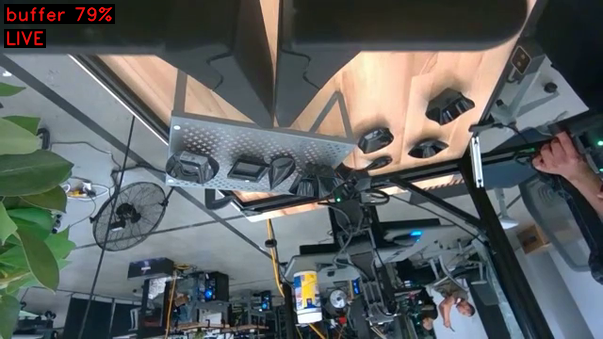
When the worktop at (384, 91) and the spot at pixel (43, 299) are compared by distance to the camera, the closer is the worktop at (384, 91).
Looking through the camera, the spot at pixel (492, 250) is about 3 ft away.
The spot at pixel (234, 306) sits 21 ft from the camera.
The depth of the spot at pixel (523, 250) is 18 ft.
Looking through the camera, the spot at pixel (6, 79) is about 5 ft away.
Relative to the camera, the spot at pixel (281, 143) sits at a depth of 2 ft.
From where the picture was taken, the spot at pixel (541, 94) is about 7 ft away.
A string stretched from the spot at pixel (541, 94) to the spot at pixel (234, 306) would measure 21 ft.
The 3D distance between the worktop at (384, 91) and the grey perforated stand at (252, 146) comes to 1 ft.
